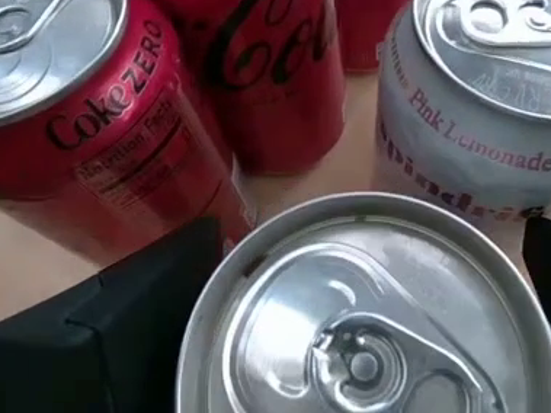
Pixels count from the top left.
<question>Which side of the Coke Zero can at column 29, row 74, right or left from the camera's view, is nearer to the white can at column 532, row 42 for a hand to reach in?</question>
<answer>right</answer>
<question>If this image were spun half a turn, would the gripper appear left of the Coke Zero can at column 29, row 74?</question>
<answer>yes</answer>
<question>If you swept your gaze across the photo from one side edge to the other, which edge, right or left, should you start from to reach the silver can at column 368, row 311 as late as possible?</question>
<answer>left</answer>
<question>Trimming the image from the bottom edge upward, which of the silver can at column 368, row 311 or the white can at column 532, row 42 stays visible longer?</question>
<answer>the white can</answer>
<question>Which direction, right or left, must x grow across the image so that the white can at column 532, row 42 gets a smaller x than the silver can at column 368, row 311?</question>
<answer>left</answer>
